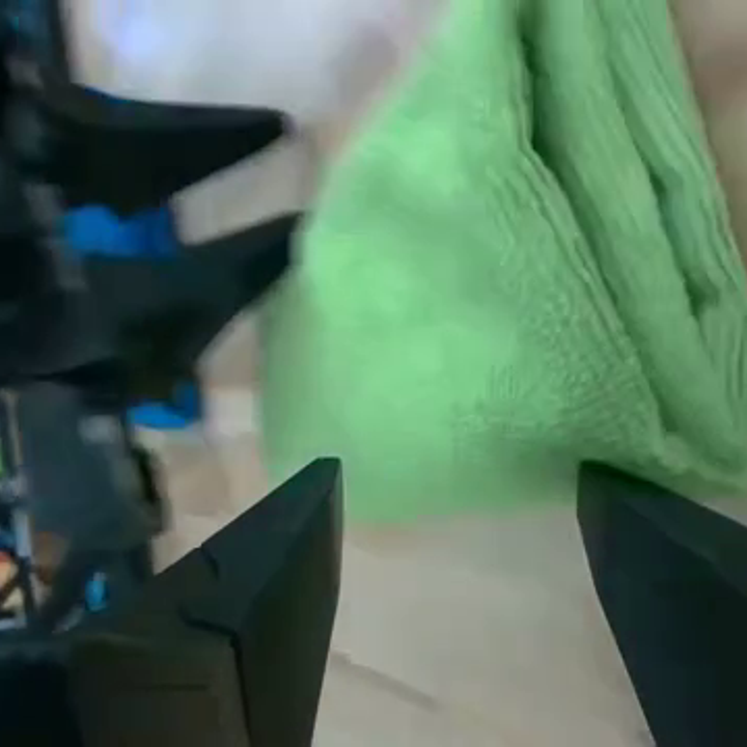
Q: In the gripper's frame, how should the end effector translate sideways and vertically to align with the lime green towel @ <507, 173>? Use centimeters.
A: Right 1 centimeter, up 5 centimeters
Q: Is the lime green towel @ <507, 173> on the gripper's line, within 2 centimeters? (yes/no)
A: No
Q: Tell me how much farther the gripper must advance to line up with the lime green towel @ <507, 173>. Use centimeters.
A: 3 centimeters
